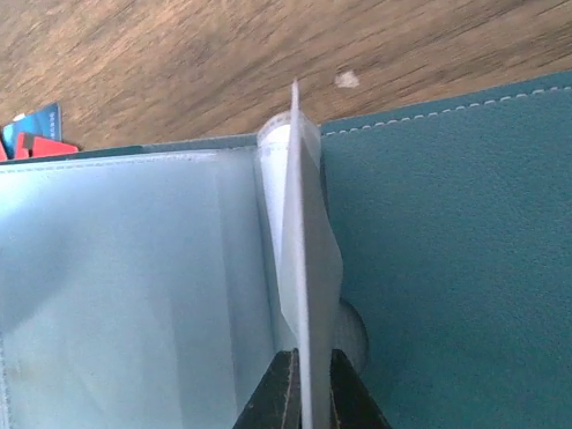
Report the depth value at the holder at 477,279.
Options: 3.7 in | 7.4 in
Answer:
3.7 in
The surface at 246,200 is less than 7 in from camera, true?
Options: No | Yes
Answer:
Yes
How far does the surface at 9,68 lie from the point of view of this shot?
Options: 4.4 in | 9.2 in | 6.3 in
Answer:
9.2 in
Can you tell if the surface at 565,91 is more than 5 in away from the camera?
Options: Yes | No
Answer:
No
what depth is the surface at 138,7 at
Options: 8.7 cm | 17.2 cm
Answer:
17.2 cm
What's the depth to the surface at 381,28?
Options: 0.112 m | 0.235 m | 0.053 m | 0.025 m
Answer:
0.112 m
